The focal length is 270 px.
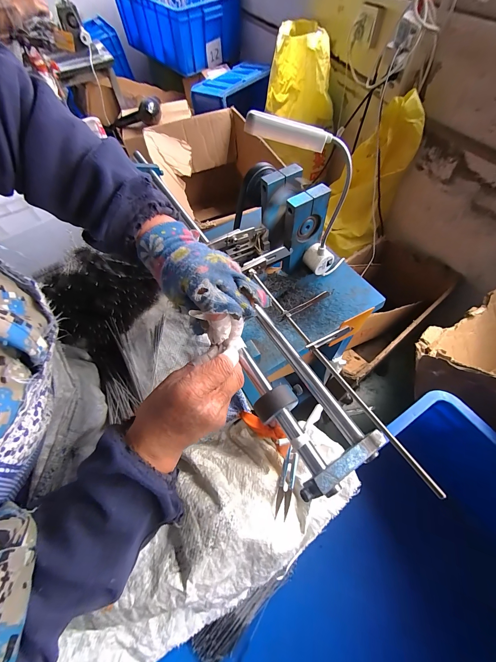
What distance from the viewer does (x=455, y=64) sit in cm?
69.2

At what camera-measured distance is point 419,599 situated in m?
0.507

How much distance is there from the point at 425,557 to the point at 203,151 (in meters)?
1.256

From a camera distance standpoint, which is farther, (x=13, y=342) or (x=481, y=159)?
(x=481, y=159)

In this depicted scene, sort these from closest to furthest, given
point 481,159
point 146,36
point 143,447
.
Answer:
1. point 143,447
2. point 481,159
3. point 146,36

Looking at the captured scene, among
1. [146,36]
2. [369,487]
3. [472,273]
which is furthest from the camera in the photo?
[146,36]

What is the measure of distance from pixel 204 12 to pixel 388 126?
1271 mm

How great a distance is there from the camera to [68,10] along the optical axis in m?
1.054

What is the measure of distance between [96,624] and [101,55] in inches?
70.59

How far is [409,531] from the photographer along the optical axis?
57.1 centimetres

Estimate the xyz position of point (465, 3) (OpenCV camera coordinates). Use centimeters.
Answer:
(50.3, -75.7, 61.9)

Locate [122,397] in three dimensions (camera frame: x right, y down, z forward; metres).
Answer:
(-0.180, 0.096, 0.386)

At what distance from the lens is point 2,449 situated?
177 mm

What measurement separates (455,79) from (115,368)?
1085 millimetres

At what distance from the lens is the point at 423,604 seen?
19.68 inches

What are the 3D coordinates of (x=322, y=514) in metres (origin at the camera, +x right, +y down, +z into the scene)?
(0.105, 0.258, 0.377)

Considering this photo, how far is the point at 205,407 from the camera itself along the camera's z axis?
217mm

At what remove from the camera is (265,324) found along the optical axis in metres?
0.327

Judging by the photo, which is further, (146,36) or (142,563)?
(146,36)

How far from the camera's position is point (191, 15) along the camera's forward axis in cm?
131.0

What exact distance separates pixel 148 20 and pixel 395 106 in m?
1.532

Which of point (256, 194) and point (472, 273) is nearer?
point (256, 194)

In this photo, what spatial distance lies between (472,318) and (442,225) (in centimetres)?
41.9
